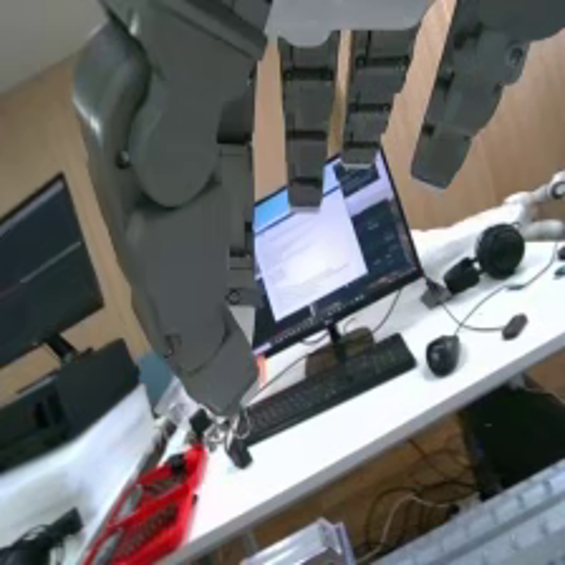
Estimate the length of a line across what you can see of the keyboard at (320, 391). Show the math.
Actual span ≈ 39.0 cm
Opposite edges: (250, 427), (406, 349)
Span in pixels = √((406 - 250)² + (427 - 349)²) = 174 px
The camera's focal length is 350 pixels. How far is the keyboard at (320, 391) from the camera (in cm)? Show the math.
Distance = focal length · actual span / span in pixels = 350 · 39.0 / 174 = 78.4 cm
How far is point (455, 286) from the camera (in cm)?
93.5
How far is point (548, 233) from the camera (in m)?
2.305
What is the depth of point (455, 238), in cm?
100.6
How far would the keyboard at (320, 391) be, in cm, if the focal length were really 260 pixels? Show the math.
Distance = focal length · actual span / span in pixels = 260 · 39.0 / 174 = 58.3 cm
